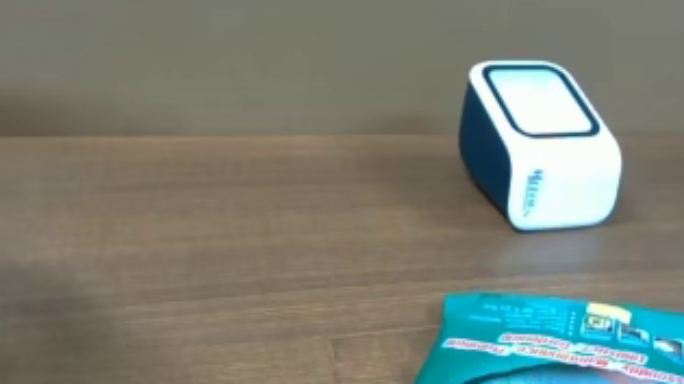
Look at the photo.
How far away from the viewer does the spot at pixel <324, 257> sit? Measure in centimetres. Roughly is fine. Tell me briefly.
The distance from the camera to the spot at pixel <324, 257> is 46 centimetres.
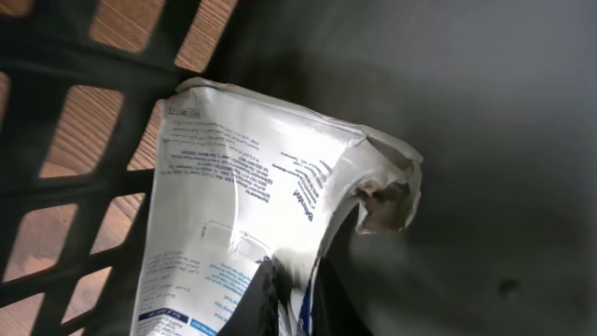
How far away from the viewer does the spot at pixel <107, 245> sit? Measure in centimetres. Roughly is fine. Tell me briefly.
The distance from the camera to the spot at pixel <107, 245> is 11 centimetres.
